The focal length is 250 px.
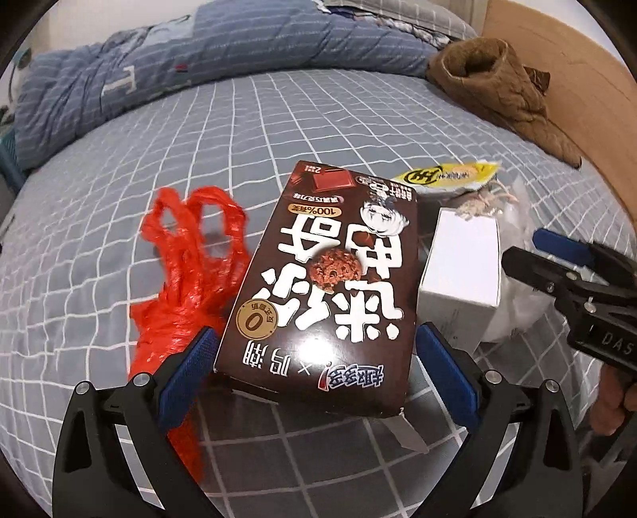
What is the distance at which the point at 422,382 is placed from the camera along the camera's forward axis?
127 mm

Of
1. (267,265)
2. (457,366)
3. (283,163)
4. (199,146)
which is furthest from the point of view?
(199,146)

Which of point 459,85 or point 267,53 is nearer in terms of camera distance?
point 459,85

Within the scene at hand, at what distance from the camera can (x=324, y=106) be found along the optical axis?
1.163ft

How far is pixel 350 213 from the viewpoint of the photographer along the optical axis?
5.47 inches

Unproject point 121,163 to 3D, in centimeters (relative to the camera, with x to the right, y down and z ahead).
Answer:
(-31.2, -15.7, 27.4)

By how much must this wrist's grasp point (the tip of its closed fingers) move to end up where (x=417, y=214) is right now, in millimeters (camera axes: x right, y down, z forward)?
(63, -65, 13)

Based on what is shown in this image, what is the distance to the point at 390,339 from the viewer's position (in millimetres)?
103

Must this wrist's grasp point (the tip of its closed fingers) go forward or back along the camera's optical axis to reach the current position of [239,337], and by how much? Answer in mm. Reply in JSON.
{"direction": "back", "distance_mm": 29}

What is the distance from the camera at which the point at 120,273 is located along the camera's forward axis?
0.506 ft

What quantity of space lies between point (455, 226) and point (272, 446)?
0.521ft

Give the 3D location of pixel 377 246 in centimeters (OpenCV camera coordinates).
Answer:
(3.2, -0.8, 12.8)

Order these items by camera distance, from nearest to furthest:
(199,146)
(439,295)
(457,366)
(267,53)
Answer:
(457,366) < (439,295) < (199,146) < (267,53)

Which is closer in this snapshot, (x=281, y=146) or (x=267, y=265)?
(x=267, y=265)

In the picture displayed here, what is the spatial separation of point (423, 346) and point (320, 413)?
0.069 metres

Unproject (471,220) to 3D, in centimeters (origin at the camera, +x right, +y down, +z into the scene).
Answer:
(8.8, -2.4, 11.9)

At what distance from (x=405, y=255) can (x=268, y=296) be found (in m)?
0.074

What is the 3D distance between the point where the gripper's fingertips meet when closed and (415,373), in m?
0.069

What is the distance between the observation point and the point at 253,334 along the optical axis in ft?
0.335

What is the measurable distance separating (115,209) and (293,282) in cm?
25.0

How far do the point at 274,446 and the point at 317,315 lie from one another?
8.3 cm

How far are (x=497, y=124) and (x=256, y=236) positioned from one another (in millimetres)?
616

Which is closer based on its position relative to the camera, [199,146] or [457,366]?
[457,366]

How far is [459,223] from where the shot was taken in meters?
0.118

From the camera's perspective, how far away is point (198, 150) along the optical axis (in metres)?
0.267

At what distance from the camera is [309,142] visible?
0.866 ft

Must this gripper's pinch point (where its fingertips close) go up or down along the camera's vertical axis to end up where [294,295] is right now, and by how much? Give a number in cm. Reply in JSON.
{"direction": "up", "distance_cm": 2.0}
